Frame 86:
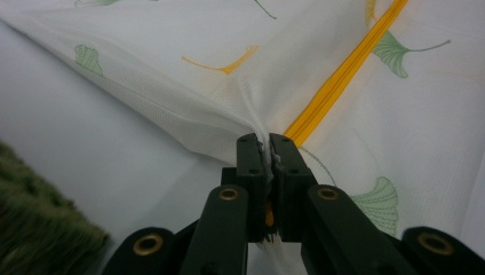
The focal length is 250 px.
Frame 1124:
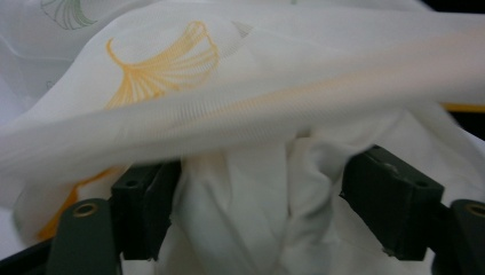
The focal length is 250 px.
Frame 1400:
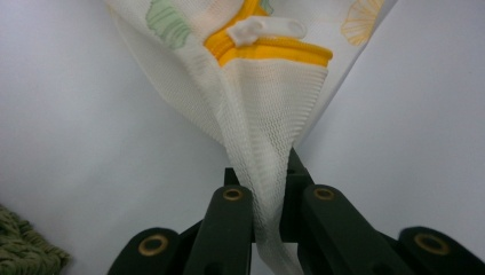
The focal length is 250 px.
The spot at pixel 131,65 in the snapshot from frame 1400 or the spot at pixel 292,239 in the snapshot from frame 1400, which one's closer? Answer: the spot at pixel 292,239 in the snapshot from frame 1400
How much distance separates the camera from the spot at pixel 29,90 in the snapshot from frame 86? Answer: 15.5 cm
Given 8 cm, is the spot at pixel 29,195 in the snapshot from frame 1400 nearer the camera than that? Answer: no
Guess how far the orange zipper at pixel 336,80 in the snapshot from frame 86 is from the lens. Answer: 17.0 cm
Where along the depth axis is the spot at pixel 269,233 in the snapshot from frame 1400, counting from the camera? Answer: 7.8 cm
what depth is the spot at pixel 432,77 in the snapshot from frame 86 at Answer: 17.9 cm
